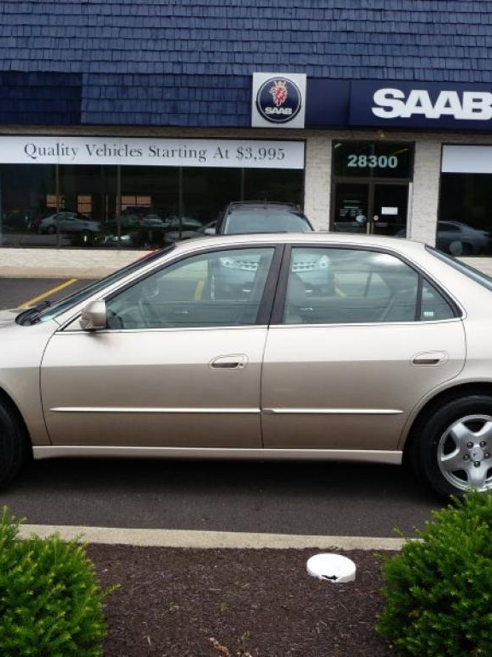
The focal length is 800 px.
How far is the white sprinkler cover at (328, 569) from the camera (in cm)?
350.8
